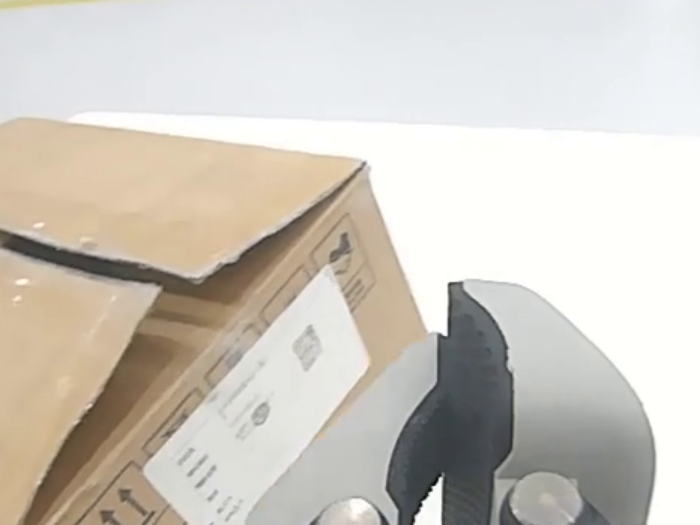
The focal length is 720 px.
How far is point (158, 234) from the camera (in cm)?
33.7
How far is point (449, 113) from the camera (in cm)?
183.5
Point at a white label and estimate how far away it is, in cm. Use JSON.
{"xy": [278, 396], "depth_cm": 33.4}
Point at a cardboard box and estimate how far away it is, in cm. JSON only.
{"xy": [92, 341], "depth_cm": 28.0}
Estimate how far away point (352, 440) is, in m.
0.10
